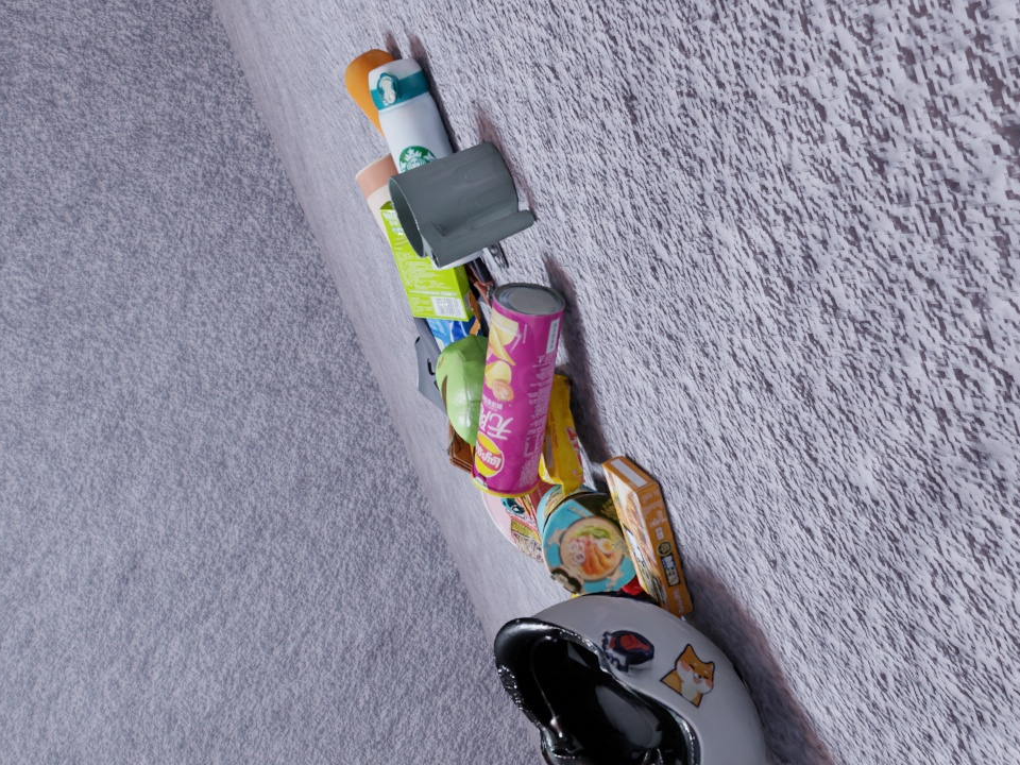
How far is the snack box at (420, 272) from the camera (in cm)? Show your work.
Opposite edges: (390, 201), (430, 319)
Physical size: about 15.1 cm
Size in pixels = sqrt((430 - 390)^2 + (319 - 201)^2) = 125 px
Focal length: about 970 px
Distance = focal length * physical size / size in pixels = 970 * 15.1 / 125 = 117.2 cm
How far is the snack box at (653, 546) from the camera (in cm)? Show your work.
Opposite edges: (623, 455), (678, 616)
Physical size: about 16.5 cm
Size in pixels = sqrt((678 - 623)^2 + (616 - 455)^2) = 170 px
Distance = focal length * physical size / size in pixels = 970 * 16.5 / 170 = 94.1 cm
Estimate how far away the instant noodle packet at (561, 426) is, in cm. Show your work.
Opposite edges: (554, 373), (569, 492)
Physical size: about 12.8 cm
Size in pixels = sqrt((569 - 554)^2 + (492 - 373)^2) = 120 px
Distance = focal length * physical size / size in pixels = 970 * 12.8 / 120 = 103.5 cm
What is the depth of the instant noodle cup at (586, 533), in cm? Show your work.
Opposite edges: (582, 487), (582, 594)
Physical size: about 11.6 cm
Size in pixels = 594 - 487 = 107 px
Distance = focal length * physical size / size in pixels = 970 * 11.6 / 107 = 105.2 cm
